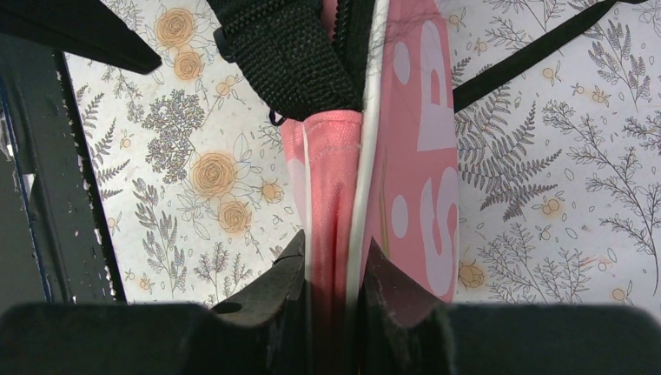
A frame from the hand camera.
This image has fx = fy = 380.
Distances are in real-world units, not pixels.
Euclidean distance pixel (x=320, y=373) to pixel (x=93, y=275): 31.8 cm.
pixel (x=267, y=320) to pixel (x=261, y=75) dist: 5.0 cm.
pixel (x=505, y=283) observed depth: 28.3 cm.
